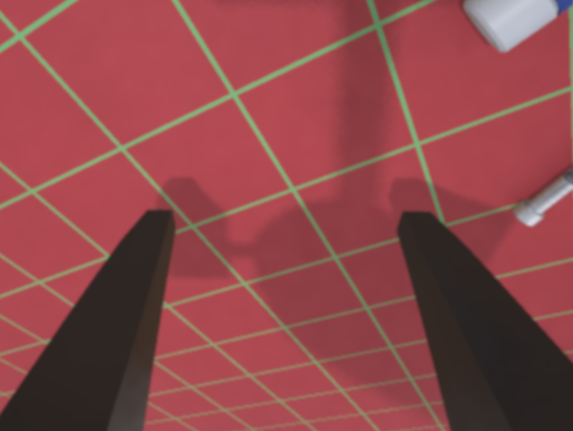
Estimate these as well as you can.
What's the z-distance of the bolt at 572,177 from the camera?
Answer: 16.3cm
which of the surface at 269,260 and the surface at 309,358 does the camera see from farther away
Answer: the surface at 309,358
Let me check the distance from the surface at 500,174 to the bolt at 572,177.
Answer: 2.3cm
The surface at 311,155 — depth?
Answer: 15.6cm
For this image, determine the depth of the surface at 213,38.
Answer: 12.0cm
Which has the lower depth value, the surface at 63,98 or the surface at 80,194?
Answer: the surface at 63,98
